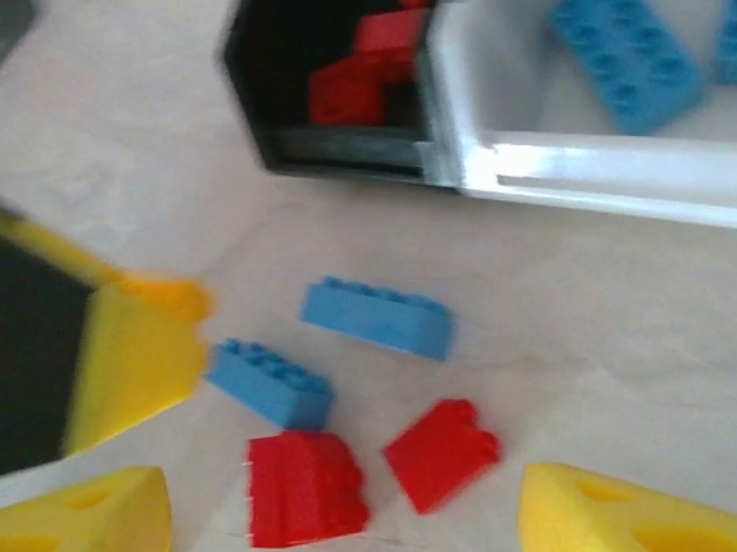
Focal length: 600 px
How far into the scene is the white bin seen at <615, 184>, counting from the camera? Roughly is fine.
=> 8 inches.
Depth-wise, which is further back, the black bin seen at <309, 54> or point <708, 14>?
=> The black bin seen at <309, 54>.
Work out how far point <20, 269> is from the camera's viewpoint. Roughly is fine.
=> 4 inches.
What's the range from the camera to point <641, 315>? Roughly is fine.
=> 9 inches.
Need the camera-distance difference: point <124, 194> minus point <529, 329>. Roughly is fine.
=> 8 inches.
Depth estimate for point <480, 136>, please. Roughly is fine.
=> 9 inches.
Depth estimate for point <288, 25>, please. Roughly is fine.
=> 12 inches.
Find the real distance, not the image one, between the white bin seen at <615, 184> and point <124, 194>. Roughly is fine.
=> 14 inches.
